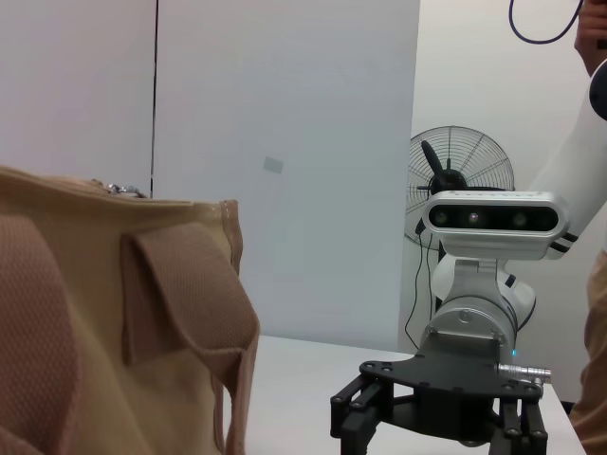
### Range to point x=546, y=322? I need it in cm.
230.1 centimeters.

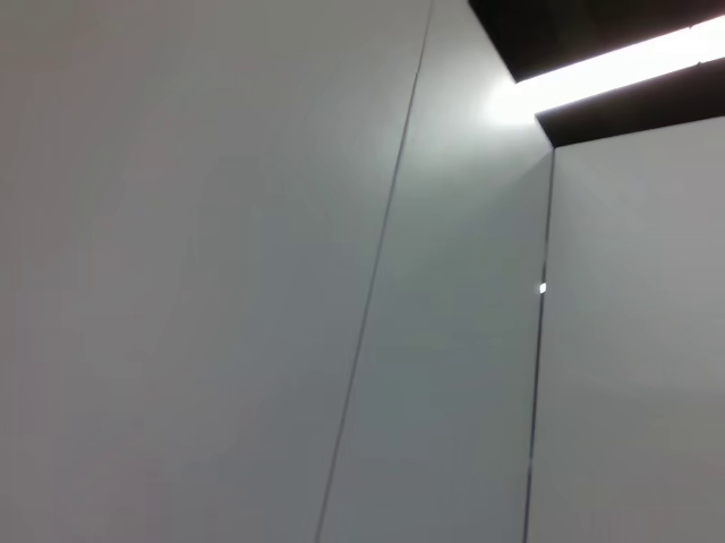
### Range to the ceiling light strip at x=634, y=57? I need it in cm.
274.2 centimeters.

